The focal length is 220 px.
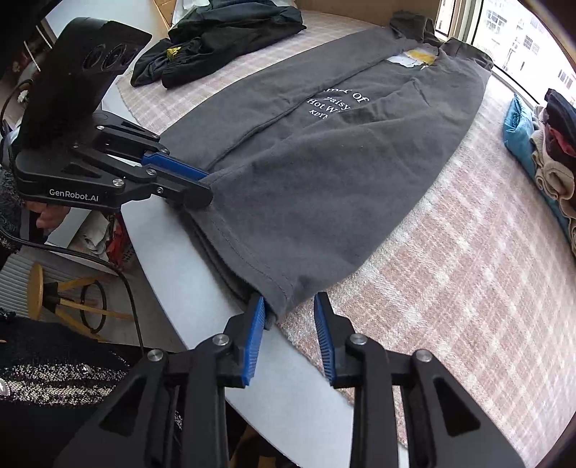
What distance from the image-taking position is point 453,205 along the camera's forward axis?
6.79 inches

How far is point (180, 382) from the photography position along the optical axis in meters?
0.056

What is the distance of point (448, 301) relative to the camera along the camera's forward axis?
0.485 feet

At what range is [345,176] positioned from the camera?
7.32 inches

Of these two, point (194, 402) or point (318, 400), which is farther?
point (318, 400)

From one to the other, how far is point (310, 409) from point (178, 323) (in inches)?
5.19

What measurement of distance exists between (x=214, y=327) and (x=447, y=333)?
19.7 cm

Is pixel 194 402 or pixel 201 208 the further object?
pixel 201 208

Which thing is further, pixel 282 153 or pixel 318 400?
pixel 282 153

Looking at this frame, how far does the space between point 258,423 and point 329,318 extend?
128 millimetres

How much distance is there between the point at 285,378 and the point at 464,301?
0.167 m

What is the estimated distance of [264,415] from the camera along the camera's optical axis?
13.5 centimetres

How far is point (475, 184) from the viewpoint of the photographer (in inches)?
6.89

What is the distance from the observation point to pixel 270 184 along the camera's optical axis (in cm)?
18.7

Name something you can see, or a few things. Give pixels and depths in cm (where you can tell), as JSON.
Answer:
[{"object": "grey T-shirt", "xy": [324, 173], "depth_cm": 18.7}, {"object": "counter", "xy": [202, 306]}]

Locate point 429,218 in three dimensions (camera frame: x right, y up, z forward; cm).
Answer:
(13.0, 2.0, 17.3)

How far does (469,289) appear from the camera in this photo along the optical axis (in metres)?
0.147

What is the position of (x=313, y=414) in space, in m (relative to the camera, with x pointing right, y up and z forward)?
(0.020, -0.135, 0.132)
